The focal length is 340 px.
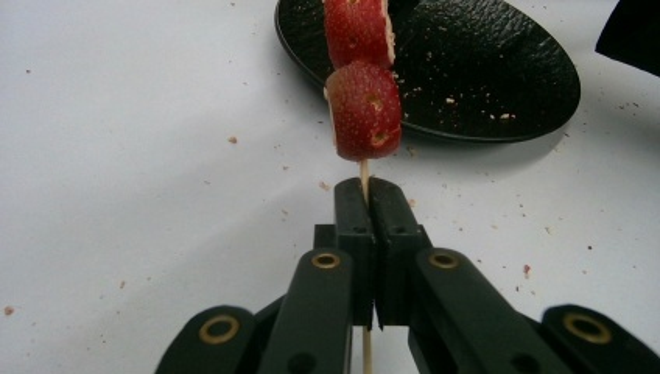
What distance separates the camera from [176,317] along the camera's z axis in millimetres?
121

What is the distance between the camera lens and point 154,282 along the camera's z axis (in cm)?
12.7

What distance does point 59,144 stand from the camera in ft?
0.520

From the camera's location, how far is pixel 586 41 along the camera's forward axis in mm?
314

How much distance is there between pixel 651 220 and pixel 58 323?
282 mm

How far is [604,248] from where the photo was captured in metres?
0.169

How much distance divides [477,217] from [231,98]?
149 millimetres

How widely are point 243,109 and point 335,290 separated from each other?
0.151 metres

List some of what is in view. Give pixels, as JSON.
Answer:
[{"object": "skewer", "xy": [363, 172]}]

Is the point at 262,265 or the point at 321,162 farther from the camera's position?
the point at 321,162

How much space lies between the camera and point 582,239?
17.1 centimetres

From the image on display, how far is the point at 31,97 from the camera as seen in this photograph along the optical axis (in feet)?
0.569

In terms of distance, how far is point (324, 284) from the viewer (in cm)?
6.5

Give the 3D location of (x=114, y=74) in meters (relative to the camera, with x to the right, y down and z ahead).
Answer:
(-0.124, -0.065, 0.193)

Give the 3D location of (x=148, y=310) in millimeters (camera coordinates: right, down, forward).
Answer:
(-65, 45, 121)

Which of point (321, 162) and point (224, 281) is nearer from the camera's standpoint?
point (224, 281)

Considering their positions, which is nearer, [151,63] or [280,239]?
[280,239]

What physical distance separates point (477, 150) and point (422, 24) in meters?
0.127
